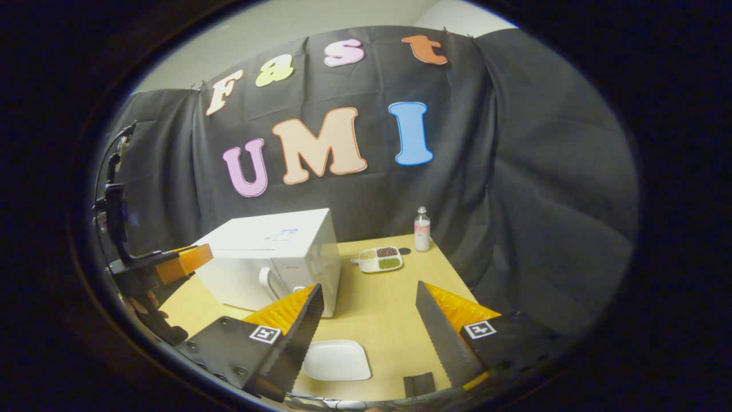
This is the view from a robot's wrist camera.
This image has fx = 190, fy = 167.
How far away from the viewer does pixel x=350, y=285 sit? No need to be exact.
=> 54 centimeters.
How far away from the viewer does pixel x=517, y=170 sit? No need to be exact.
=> 54 centimeters.
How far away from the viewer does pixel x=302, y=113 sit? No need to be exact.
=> 63 centimeters.
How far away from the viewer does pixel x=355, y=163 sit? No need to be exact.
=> 71 centimeters.
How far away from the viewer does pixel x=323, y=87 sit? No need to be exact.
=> 59 centimeters.
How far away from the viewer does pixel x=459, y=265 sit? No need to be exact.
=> 87 centimeters.
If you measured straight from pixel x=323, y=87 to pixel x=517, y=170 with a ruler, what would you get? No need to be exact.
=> 89 centimeters.
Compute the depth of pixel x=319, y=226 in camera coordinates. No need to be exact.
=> 45 centimeters.
